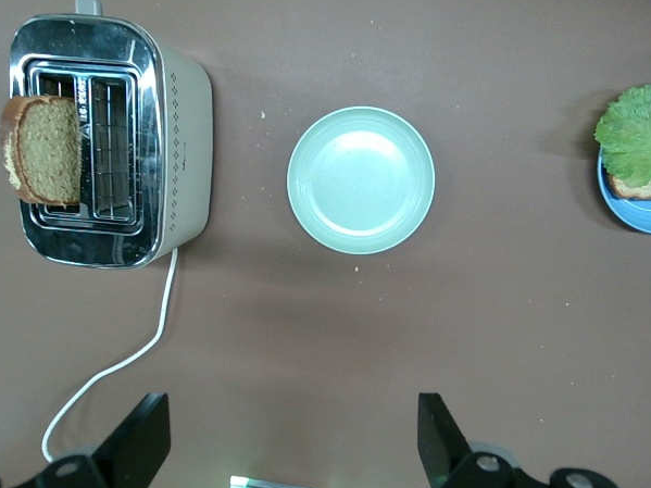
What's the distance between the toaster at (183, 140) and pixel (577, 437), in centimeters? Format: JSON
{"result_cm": 72.5}
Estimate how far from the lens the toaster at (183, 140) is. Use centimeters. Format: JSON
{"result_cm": 46.5}
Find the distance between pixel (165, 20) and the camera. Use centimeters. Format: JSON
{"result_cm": 55.8}
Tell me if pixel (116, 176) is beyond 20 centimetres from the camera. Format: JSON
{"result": true}
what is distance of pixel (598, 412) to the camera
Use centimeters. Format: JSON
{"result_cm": 65.3}
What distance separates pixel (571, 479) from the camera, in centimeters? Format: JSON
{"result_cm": 9.6}
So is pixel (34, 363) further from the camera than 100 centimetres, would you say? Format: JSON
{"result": false}
